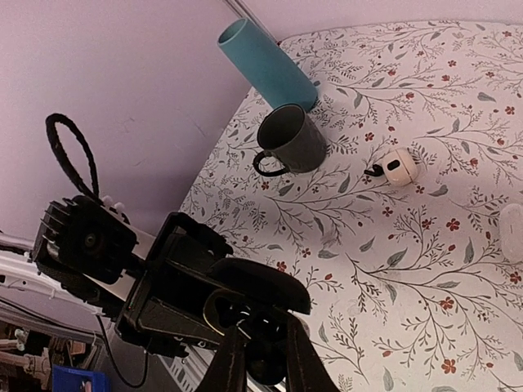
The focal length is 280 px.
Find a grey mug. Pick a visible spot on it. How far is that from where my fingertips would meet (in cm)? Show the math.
Where the fingertips would meet: at (266, 336), depth ~ 9.3 cm
Grey mug: at (291, 143), depth ~ 40.1 cm
Forward = object depth - fingertip depth = 40.1 - 9.3 = 30.8 cm
Right of the fingertips ~ 4.0 cm
Down from the fingertips ~ -12.7 cm
Distance = sqrt(forward**2 + right**2 + down**2) = sqrt(30.8**2 + 4.0**2 + (-12.7)**2) = 33.6 cm
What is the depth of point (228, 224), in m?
0.54
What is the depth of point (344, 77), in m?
0.52
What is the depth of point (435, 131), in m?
0.35
